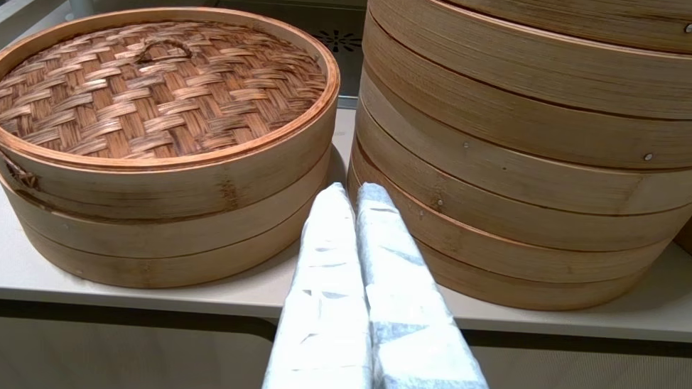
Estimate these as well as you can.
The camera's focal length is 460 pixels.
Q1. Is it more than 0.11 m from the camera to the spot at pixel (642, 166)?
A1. Yes

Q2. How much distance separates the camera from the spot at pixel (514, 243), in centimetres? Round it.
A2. About 28 cm

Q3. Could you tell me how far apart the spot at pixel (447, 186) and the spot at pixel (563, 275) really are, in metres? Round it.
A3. About 0.10 m

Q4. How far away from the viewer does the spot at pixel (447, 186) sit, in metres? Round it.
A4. About 0.28 m

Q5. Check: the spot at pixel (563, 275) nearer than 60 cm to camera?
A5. Yes

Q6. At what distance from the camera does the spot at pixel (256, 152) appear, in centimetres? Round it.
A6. About 27 cm

